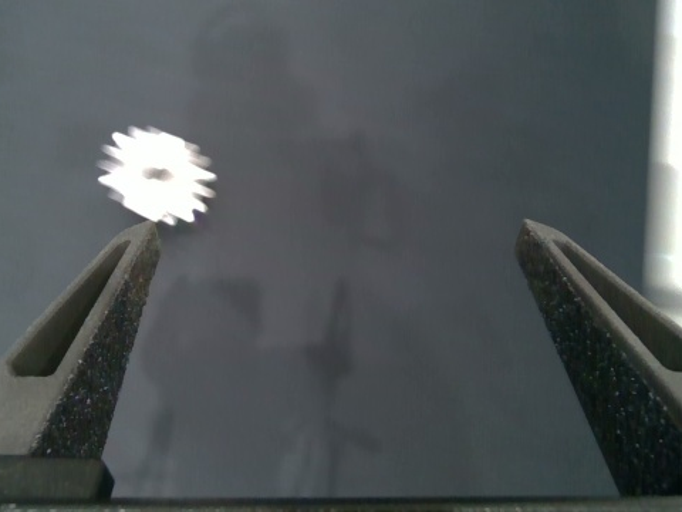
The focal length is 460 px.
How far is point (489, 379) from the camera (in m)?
0.322
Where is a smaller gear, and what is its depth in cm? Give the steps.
Pixel: (154, 165)
Opposite edges: (103, 148), (202, 197)
Apparent span = √((202 − 103)² + (197 − 148)²) = 110 px
Physical span ≈ 6.8 cm
Depth = focal length × physical span / apparent span = 460 × 6.8 / 110 = 28.4 cm
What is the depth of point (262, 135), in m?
0.301
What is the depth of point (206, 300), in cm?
29.0
